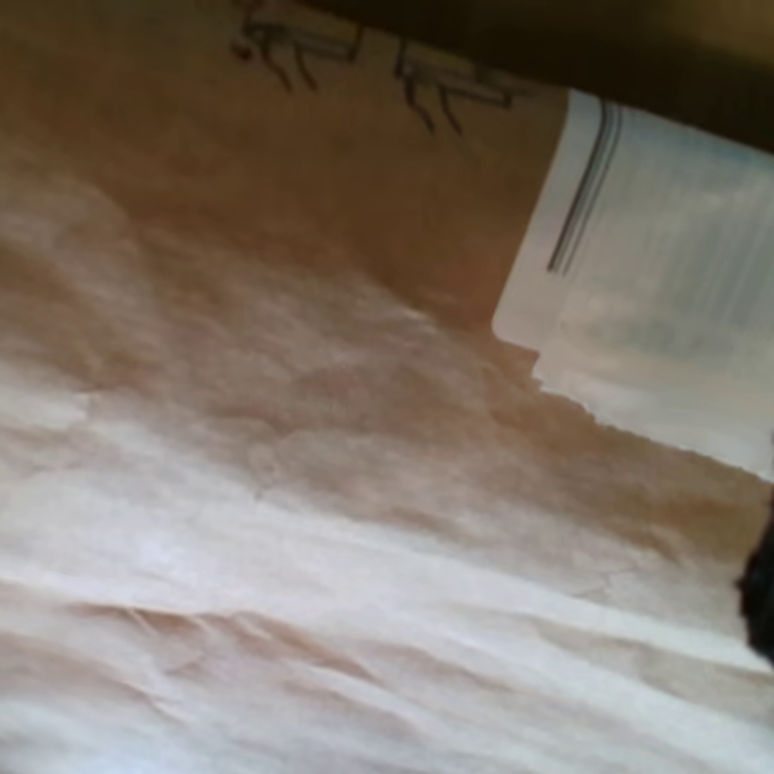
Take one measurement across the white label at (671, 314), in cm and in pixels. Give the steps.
Actual size ≈ 4.3 cm
Opposite edges: (631, 431), (730, 143)
Size in pixels = √((730 − 631)² + (431 − 143)²) = 305 px
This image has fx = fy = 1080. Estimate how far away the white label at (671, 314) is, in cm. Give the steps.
Depth = focal length × actual size / size in pixels = 1080 × 4.3 / 305 = 15.2 cm
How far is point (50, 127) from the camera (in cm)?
15.9
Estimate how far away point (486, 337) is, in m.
0.163
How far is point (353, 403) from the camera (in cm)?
17.5
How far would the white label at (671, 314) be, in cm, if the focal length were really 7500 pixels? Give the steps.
Depth = focal length × actual size / size in pixels = 7500 × 4.3 / 305 = 105.7 cm
